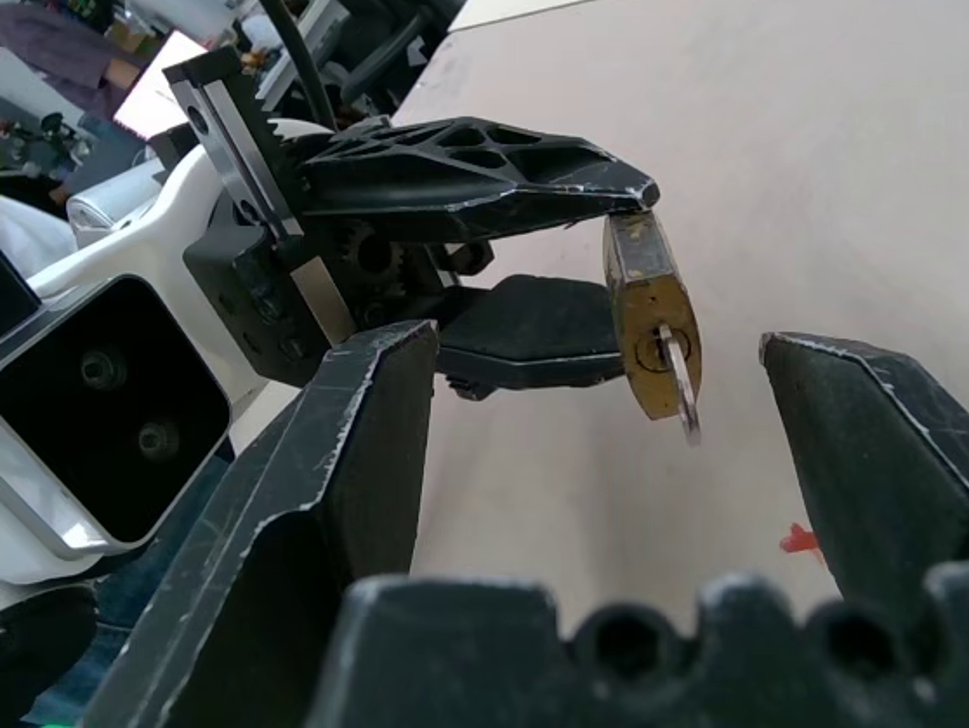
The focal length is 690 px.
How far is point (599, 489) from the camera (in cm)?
23.6
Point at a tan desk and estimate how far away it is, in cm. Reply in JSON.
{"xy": [869, 122], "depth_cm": 23.4}
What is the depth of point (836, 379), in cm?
8.4
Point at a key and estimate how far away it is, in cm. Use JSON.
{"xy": [683, 391], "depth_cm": 9.0}
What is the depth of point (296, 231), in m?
0.134
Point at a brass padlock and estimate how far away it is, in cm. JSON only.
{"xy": [646, 322], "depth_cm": 9.4}
